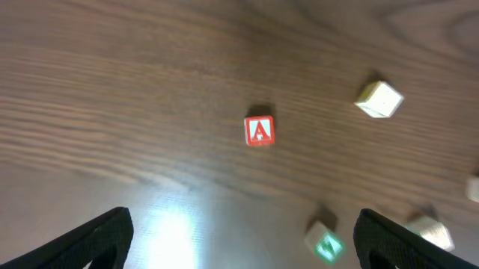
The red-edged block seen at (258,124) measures 3.1 centimetres across.
